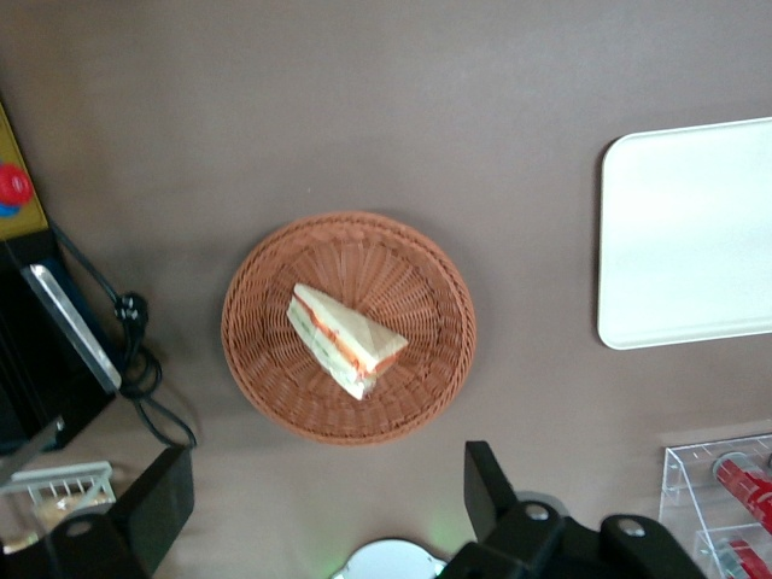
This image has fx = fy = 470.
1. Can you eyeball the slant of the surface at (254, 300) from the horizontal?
roughly 57 deg
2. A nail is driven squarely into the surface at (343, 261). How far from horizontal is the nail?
roughly 87 deg
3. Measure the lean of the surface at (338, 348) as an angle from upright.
roughly 46 deg
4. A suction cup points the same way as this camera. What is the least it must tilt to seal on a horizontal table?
roughly 18 deg
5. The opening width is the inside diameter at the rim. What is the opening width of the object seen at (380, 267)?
roughly 273 millimetres
